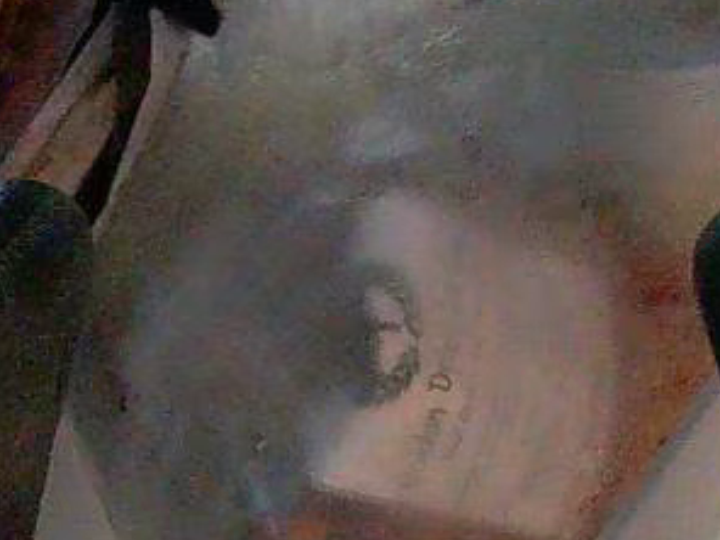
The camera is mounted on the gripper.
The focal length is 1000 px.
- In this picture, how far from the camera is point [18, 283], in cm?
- Approximately 7.8 cm.
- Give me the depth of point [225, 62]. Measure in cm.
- Estimated at 29.6 cm.
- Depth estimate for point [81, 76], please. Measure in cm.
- Approximately 29.8 cm.
